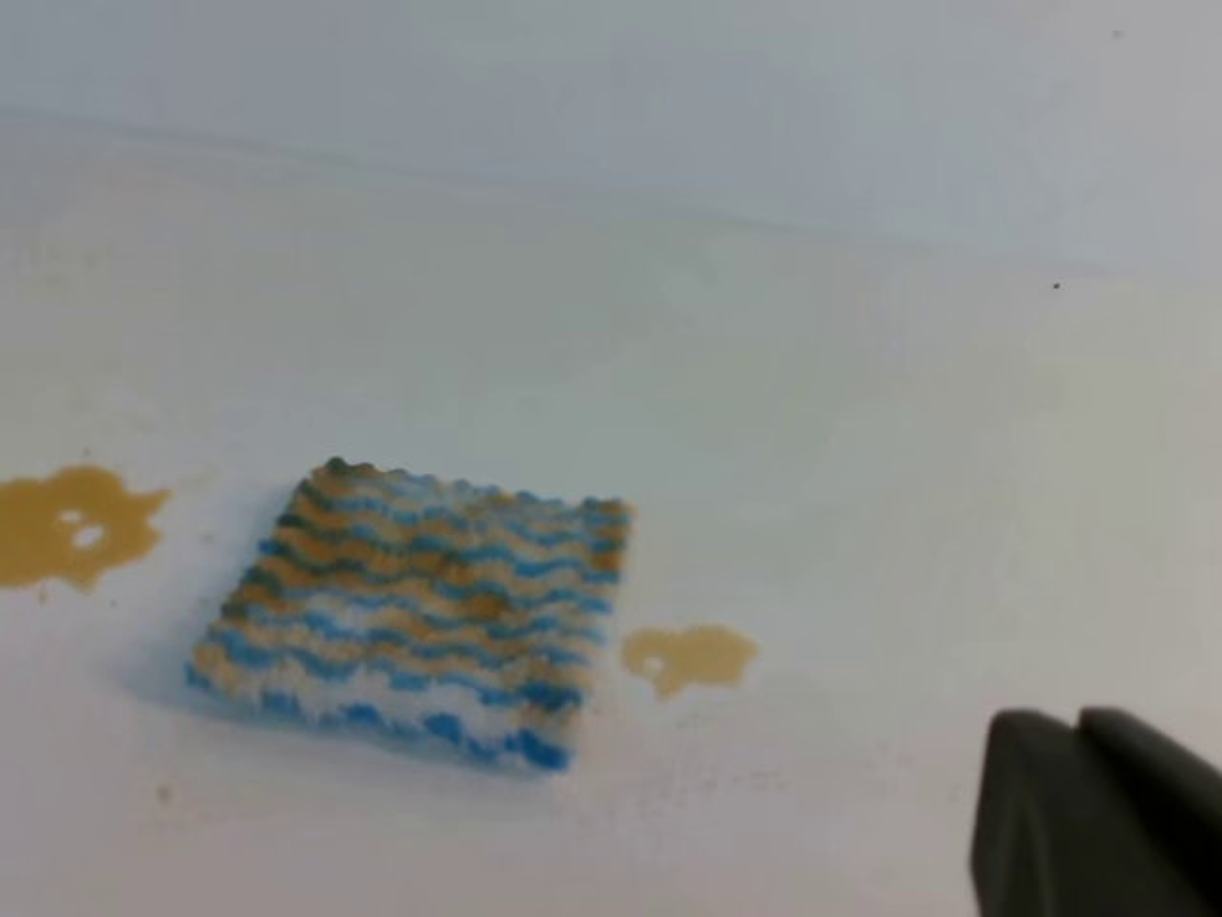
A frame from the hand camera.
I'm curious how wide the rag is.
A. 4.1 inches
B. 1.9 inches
A. 4.1 inches
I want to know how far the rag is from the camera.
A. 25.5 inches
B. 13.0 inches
B. 13.0 inches
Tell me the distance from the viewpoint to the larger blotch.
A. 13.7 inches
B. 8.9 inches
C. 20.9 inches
A. 13.7 inches
